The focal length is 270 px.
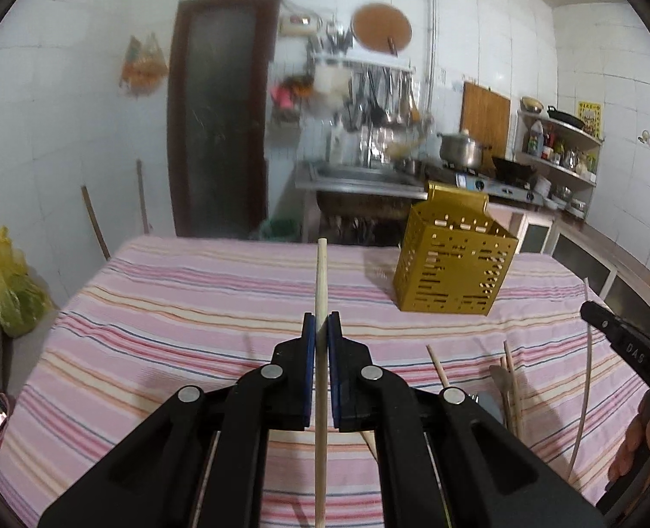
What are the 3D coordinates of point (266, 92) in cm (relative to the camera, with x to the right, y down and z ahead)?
(-32.9, -96.7, 124.7)

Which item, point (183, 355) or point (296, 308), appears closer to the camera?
point (183, 355)

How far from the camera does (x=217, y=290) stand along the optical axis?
1.131 ft

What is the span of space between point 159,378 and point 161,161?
1637mm

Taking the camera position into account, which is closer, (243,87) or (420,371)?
(420,371)

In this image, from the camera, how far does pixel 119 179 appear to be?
1151mm

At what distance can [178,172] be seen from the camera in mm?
1428

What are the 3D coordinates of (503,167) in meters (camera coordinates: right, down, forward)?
(1.055, -0.560, 1.232)

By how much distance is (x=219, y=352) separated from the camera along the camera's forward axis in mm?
258

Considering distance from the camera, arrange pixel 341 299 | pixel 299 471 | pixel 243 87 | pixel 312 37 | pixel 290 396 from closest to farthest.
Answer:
pixel 290 396
pixel 299 471
pixel 341 299
pixel 312 37
pixel 243 87

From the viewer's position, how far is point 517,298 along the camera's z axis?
37.8 centimetres

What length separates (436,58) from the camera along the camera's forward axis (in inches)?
45.88

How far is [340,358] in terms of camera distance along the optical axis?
83mm

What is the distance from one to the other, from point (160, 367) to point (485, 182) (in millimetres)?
1395

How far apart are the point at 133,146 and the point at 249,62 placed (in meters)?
0.883

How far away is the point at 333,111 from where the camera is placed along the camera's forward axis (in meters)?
1.320

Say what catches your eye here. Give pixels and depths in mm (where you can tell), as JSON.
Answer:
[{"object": "striped tablecloth", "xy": [170, 317], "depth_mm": 287}, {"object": "pale wooden chopstick", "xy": [321, 283], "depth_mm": 136}, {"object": "yellow bag", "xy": [8, 283]}, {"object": "yellow perforated utensil holder", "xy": [454, 270], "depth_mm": 319}, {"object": "spoon", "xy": [499, 376], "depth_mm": 243}]

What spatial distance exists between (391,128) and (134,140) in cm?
157.7
